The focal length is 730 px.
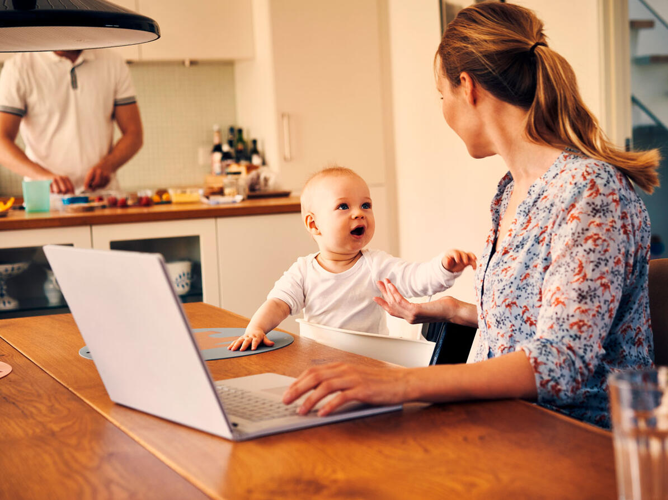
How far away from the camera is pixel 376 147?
4.45 m

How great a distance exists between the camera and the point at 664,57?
2.83 metres

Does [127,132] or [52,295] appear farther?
[127,132]

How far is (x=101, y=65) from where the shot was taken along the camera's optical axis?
3580 mm

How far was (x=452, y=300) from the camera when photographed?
1.47 metres

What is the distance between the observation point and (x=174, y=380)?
829 mm

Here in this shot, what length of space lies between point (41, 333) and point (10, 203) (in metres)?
1.47

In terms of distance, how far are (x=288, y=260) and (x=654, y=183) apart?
2.10 meters

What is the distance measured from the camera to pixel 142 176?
4.96m

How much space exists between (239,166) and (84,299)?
3150 millimetres

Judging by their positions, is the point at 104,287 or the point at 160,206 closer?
the point at 104,287

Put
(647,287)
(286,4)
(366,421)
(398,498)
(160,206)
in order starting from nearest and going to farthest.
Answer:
1. (398,498)
2. (366,421)
3. (647,287)
4. (160,206)
5. (286,4)

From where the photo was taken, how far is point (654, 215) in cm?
298

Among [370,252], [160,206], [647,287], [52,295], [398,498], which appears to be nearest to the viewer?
[398,498]

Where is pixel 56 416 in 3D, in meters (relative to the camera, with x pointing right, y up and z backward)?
(-0.37, -0.22, -0.97)

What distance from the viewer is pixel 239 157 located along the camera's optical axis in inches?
191

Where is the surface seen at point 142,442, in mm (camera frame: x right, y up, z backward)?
(-219, -220, -832)

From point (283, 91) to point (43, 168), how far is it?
143cm

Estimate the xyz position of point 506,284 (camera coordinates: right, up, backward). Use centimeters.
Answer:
(27, -5, -112)

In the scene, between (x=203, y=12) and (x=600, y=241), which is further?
(x=203, y=12)

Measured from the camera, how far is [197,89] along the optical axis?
503 centimetres

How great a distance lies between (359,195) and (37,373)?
2.89 feet

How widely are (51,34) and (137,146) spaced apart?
2.11m
